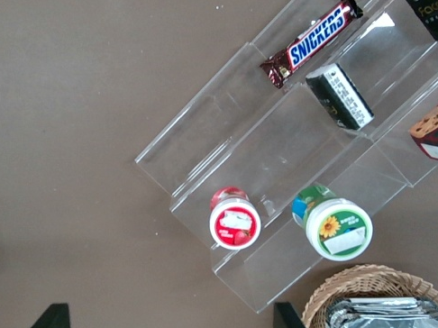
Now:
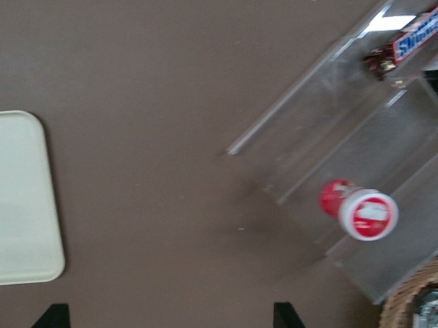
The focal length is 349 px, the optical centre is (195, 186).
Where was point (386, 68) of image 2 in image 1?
[284, 74]
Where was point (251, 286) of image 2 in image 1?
[169, 290]
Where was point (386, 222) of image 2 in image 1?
[250, 231]
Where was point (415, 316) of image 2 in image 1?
[326, 325]
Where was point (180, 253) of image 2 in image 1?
[98, 257]
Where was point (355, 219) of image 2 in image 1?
[218, 228]
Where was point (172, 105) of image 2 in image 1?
[81, 113]
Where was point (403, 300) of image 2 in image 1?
[313, 309]
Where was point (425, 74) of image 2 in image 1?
[307, 81]
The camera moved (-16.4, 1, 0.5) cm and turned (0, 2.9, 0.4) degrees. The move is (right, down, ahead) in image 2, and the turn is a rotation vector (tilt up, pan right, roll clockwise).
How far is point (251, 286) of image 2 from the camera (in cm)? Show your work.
Match in image 1: (169, 290)
Lens distortion: small
Corrected for the turn = (169, 290) rotated by (0, -2.9, -0.4) degrees = (152, 291)
Parallax in x = 152 - 251 = -99 px
Pixels from centre = 152 - 195 = -43 px
Depth = (focal length · move right - pixels from centre · move ahead) / parallax = (349 · (-16.4) - (-43) · 0.5) / (-99) = (-5723.6 - (-21.5)) / (-99) = -5702.1 / (-99) = 57.6 cm
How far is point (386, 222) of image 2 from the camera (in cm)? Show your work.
Match in image 1: (250, 231)
Lens distortion: small
Corrected for the turn = (250, 231) rotated by (0, -2.9, -0.4) degrees = (232, 230)
Parallax in x = 232 - 386 = -154 px
Pixels from centre = 232 - 195 = 37 px
Depth = (focal length · move right - pixels from centre · move ahead) / parallax = (349 · (-16.4) - 37 · 0.5) / (-154) = (-5723.6 - 18.5) / (-154) = -5742.1 / (-154) = 37.3 cm
